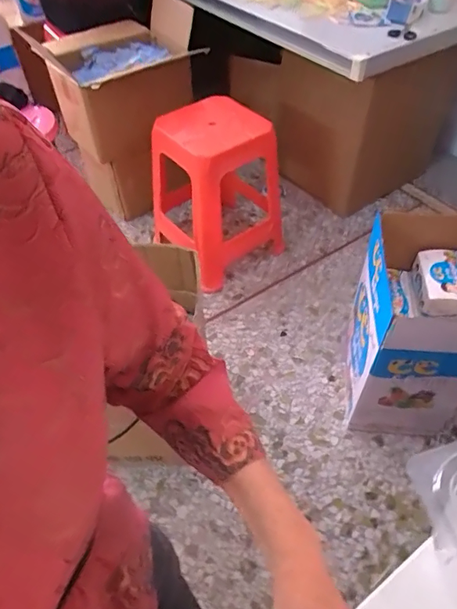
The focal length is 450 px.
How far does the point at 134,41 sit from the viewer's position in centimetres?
152.0

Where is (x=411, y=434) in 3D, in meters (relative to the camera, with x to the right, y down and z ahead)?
(0.473, 0.337, 1.157)

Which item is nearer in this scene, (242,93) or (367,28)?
(367,28)

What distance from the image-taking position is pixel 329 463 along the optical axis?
1130 mm

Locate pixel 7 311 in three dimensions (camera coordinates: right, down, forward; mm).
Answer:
(-110, 3, 223)

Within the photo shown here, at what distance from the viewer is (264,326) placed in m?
1.419

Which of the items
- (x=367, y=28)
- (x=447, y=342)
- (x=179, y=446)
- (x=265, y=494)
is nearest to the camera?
(x=265, y=494)

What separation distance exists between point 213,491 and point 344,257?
932mm

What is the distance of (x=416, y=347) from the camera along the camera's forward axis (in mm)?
873

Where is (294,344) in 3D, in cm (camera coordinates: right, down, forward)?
(20.2, 12.1, 136.8)

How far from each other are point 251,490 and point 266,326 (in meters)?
1.065

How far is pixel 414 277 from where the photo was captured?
1059 millimetres

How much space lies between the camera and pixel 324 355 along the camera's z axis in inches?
52.31

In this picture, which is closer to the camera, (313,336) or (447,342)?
(447,342)

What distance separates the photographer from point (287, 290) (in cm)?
151.6

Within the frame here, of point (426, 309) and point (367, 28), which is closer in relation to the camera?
point (426, 309)

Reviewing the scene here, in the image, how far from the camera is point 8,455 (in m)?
0.243

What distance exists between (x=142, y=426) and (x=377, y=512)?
1.938ft

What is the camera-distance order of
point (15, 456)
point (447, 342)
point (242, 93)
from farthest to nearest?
1. point (242, 93)
2. point (447, 342)
3. point (15, 456)

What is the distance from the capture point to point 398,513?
104.6 cm

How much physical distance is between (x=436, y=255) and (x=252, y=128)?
0.578m

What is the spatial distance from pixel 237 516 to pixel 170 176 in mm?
1021

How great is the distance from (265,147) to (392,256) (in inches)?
17.73
